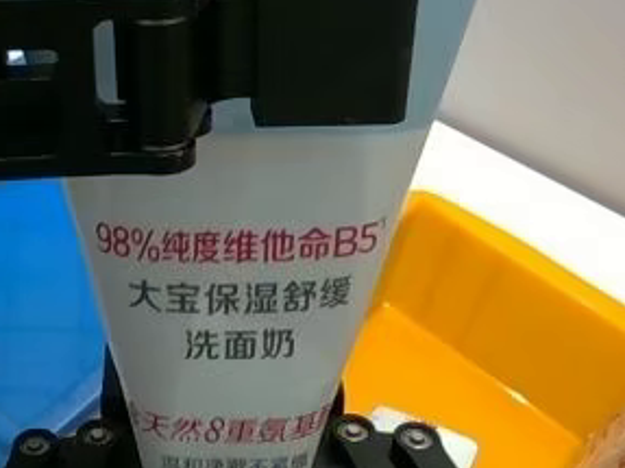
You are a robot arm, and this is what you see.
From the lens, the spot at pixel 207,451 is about 141 mm away.
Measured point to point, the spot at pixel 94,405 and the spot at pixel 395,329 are 192 mm apart.
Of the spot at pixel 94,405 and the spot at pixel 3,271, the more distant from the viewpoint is the spot at pixel 3,271.
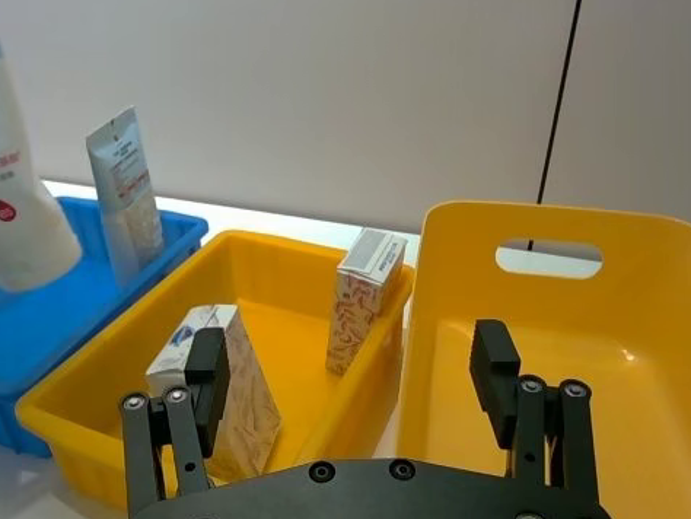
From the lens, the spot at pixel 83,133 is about 722 mm away.
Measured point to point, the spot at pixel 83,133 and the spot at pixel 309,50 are 329 mm apart.
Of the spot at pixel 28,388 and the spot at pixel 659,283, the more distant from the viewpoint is the spot at pixel 659,283.
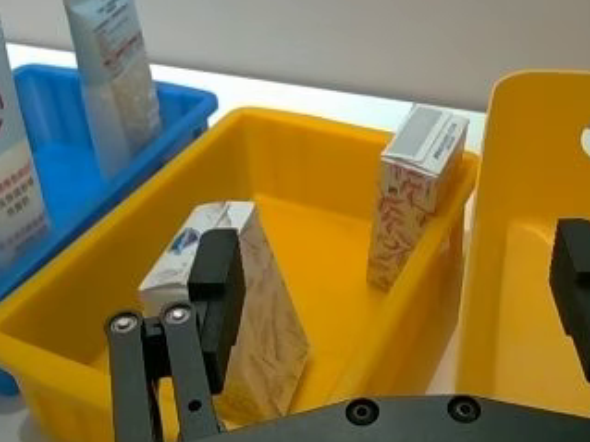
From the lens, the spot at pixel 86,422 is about 350 mm away.
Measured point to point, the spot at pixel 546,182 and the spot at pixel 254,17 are 333 mm apart.
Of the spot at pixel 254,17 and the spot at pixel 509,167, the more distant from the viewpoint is the spot at pixel 254,17.
